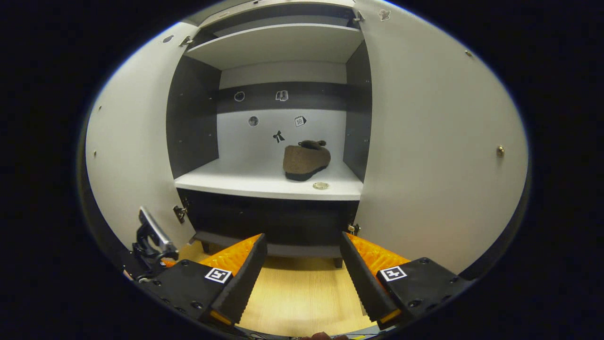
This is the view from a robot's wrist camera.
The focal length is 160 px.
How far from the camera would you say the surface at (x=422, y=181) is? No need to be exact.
approximately 13 centimetres
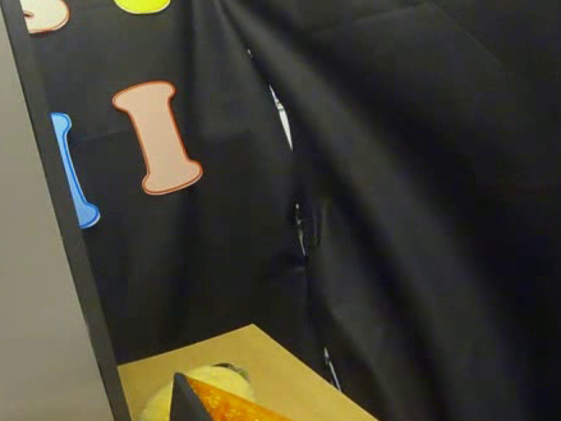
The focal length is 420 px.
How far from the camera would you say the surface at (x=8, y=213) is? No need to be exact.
approximately 25 centimetres
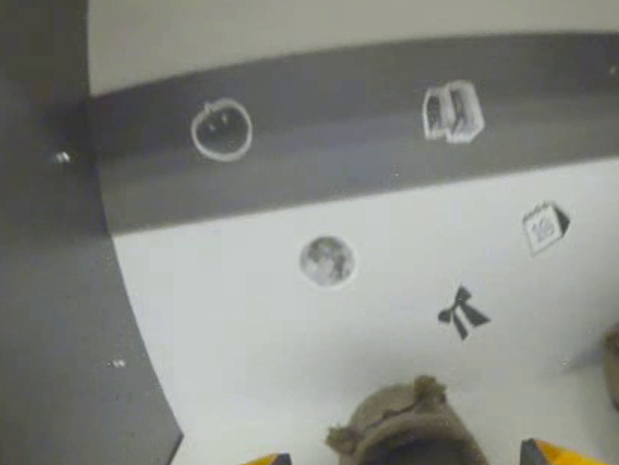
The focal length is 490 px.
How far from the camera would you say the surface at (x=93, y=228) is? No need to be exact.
approximately 34 centimetres
